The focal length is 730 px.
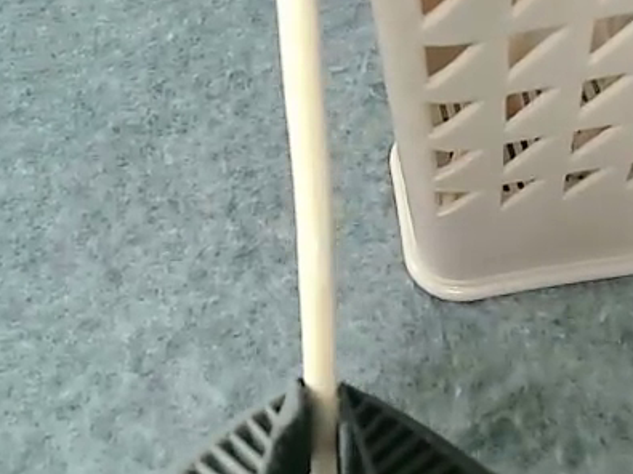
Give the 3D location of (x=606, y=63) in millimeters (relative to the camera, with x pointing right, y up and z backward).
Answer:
(60, 36, -150)

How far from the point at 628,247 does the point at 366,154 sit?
0.294 ft

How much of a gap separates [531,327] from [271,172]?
0.108 meters

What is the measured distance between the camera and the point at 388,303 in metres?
0.222

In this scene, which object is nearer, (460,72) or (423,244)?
(460,72)

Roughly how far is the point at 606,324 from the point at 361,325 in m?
0.073

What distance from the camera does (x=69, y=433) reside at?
0.232 m

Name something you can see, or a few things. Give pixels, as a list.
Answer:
- chopstick (295, 133)

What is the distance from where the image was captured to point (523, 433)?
0.197 m

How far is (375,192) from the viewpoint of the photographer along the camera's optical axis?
0.785 ft

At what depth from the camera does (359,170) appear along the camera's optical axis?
0.244 metres

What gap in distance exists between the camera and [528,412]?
0.199 m

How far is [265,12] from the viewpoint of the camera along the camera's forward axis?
0.296 meters

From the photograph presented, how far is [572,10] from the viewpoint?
0.138m

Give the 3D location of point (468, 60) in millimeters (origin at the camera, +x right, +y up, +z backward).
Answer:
(31, 36, -148)

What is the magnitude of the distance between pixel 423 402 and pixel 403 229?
5.6 centimetres
